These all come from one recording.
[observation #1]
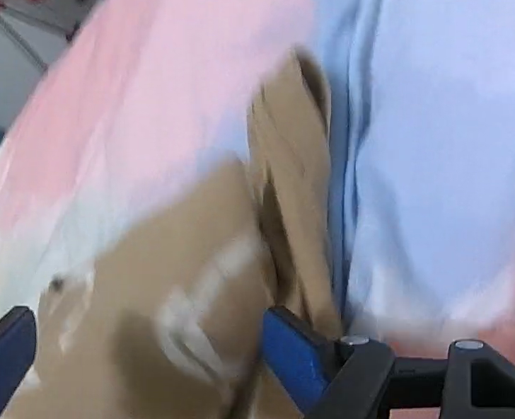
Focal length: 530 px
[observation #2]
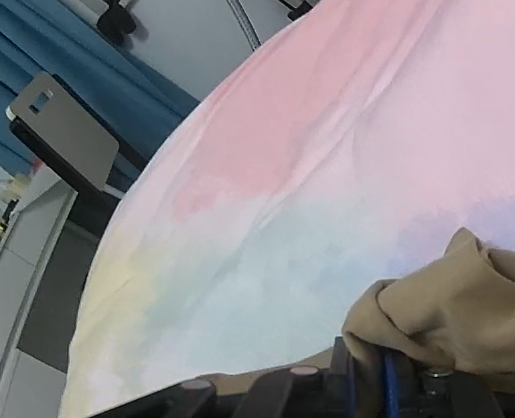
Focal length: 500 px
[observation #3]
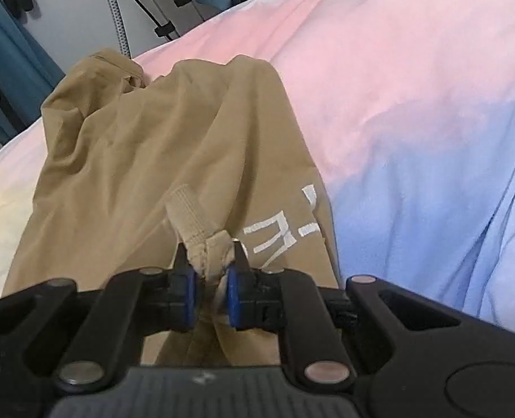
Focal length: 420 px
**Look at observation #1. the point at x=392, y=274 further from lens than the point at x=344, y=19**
No

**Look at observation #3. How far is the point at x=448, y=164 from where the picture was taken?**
Relative to the camera, the point at x=448, y=164 sits at a depth of 22.3 cm.

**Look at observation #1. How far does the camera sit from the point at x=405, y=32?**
The picture puts the point at x=405, y=32 at a depth of 23.9 cm.

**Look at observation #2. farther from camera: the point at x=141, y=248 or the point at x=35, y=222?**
Of the two, the point at x=141, y=248 and the point at x=35, y=222, the farther is the point at x=35, y=222.

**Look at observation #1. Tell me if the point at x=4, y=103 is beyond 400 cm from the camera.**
No

